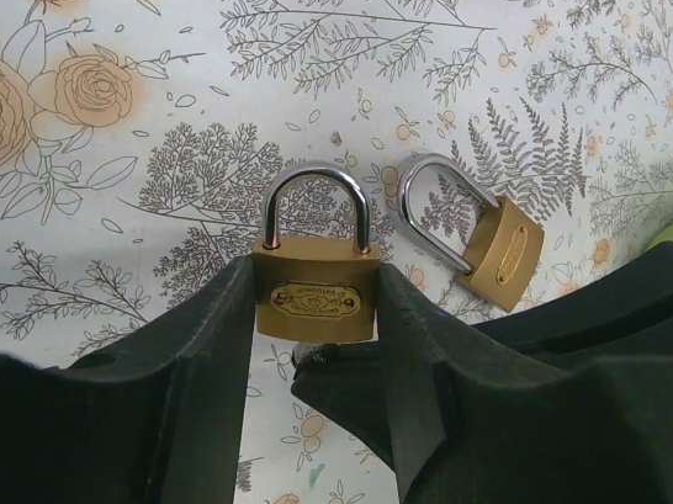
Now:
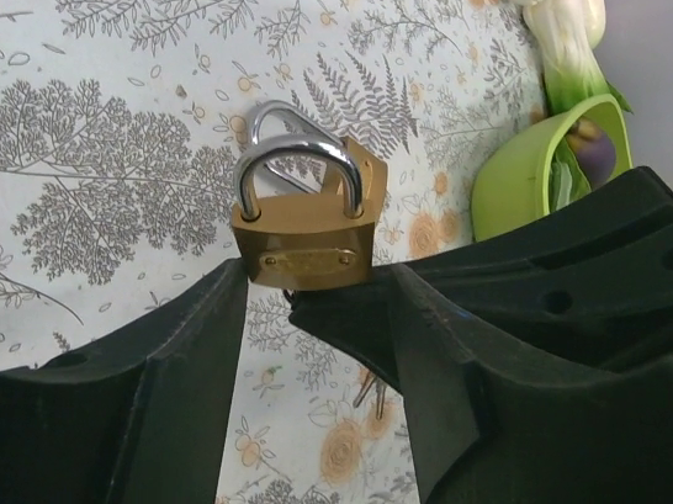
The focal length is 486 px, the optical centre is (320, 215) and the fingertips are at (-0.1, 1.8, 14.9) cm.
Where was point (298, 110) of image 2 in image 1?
[456, 163]
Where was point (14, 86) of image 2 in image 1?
[177, 129]
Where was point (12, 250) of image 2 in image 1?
[151, 291]
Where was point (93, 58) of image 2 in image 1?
[255, 101]
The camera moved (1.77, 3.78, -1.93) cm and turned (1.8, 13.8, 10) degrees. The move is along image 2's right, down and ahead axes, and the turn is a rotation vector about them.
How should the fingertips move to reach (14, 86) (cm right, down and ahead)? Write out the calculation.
Same point in image 1: (177, 129)
Lens distortion: small
Without the rotation = (177, 129) rotated by (-1.8, -13.8, -10) degrees = (25, 176)
Parallax in y = 176 - 86 = 90 px
Pixels from centre = 176 - 215 = -39 px
Depth = (focal length * move down - pixels from centre * move ahead) / parallax = (486 * 3.78 - (-39) * (-1.93)) / 90 = (1837.08 - 75.27) / 90 = 1761.81 / 90 = 19.6 cm
Right of the camera ≈ -12.6 cm
Down from the camera ≈ -5.3 cm
From the fingertips = (right, down, depth) - fingertips = (-12.6, -5.3, 19.6) - (-0.1, 1.8, 14.9) = (-12.5, -7.1, 4.7) cm
Would the fingertips close on that exact spot? no
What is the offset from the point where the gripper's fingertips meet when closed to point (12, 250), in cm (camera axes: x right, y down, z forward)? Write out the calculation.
Same point in image 1: (151, 291)
Lens distortion: small
Without the rotation = (151, 291) rotated by (-1.8, -13.8, -10) degrees = (24, 360)
Parallax in y = 360 - 250 = 110 px
Pixels from centre = 360 - 215 = 145 px
Depth = (focal length * move down - pixels from centre * move ahead) / parallax = (486 * 3.78 - 145 * (-1.93)) / 110 = (1837.08 - (-279.85)) / 110 = 2116.93 / 110 = 19.2 cm
Right of the camera ≈ -12.3 cm
Down from the camera ≈ 1.4 cm
From the fingertips = (right, down, depth) - fingertips = (-12.3, 1.4, 19.2) - (-0.1, 1.8, 14.9) = (-12.2, -0.4, 4.3) cm
Would the fingertips close on that exact spot? no
